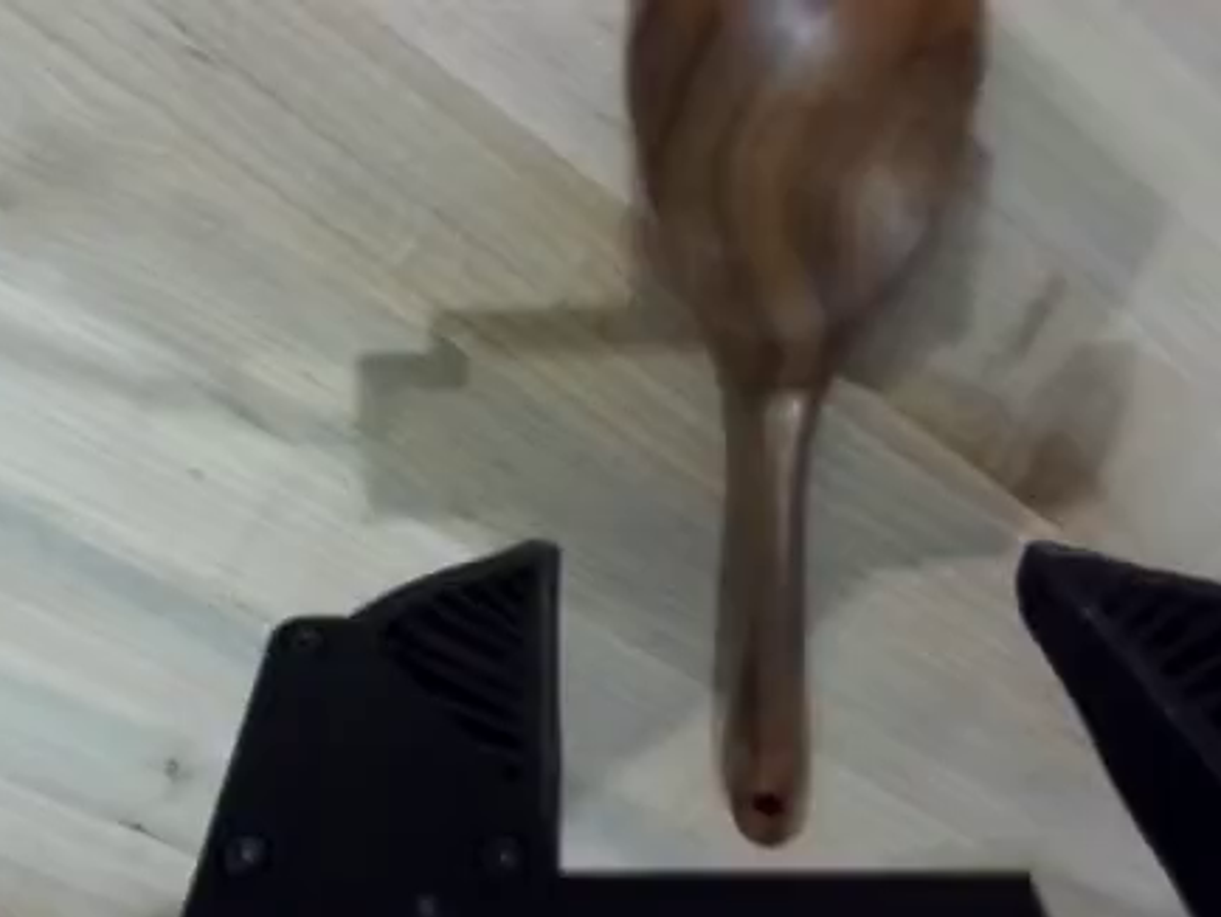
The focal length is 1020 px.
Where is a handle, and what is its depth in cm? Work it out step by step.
Pixel: (766, 749)
Edge pixels: (718, 615), (803, 618)
Span in the image = sqrt((803 - 718)^2 + (618 - 615)^2) = 85 px
Actual span: about 2.2 cm
Depth = focal length * actual span / span in the image = 1020 * 2.2 / 85 = 26.4 cm
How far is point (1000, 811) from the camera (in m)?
0.31
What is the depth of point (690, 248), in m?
0.22
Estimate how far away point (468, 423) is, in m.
0.24
